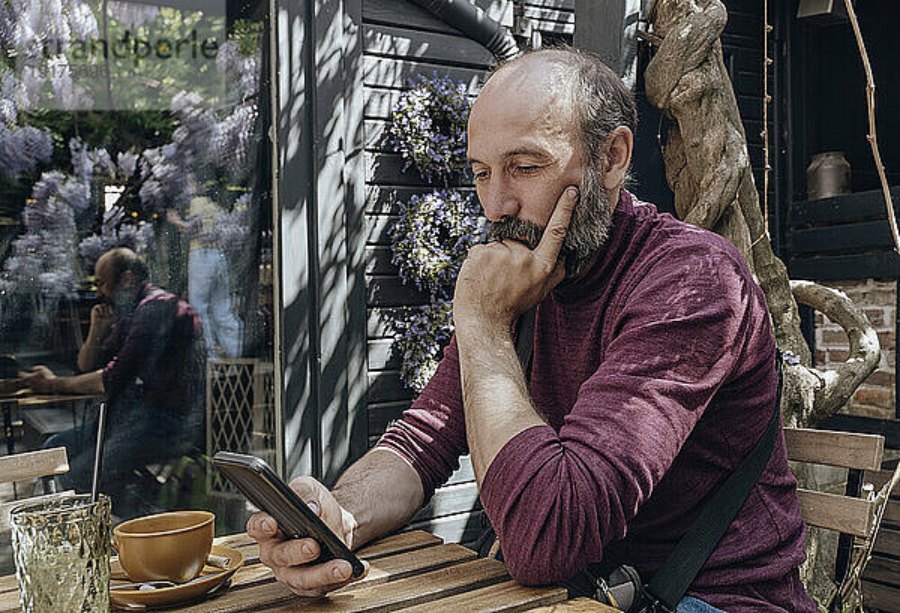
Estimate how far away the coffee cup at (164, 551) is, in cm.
118.3
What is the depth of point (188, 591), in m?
1.154
